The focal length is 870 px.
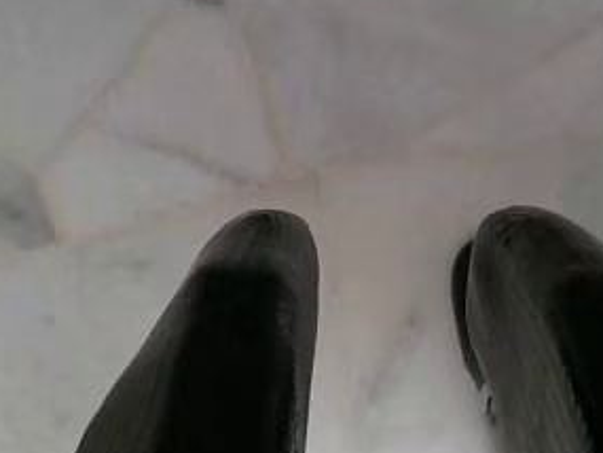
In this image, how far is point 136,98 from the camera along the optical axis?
0.678m

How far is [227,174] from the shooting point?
0.666 metres

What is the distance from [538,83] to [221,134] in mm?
243

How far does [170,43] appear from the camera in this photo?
67.3 cm

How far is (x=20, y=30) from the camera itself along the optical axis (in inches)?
27.32

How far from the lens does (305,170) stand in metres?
0.655

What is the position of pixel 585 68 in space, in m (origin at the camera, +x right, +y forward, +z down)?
(0.209, 0.621, -0.116)

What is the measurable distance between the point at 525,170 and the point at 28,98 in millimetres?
394

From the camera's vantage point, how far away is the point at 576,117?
621 millimetres

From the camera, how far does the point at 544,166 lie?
0.625 m

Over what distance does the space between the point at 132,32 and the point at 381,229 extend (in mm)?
251

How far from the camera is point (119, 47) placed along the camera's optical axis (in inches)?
26.76

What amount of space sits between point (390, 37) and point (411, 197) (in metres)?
0.123

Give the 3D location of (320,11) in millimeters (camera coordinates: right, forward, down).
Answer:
(15, 652, -165)

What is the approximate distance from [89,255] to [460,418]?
0.310 metres

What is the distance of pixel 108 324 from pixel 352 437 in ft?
0.679

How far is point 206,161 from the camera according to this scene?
0.668 meters

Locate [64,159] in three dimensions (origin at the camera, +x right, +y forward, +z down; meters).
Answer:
(-0.187, 0.688, -0.053)
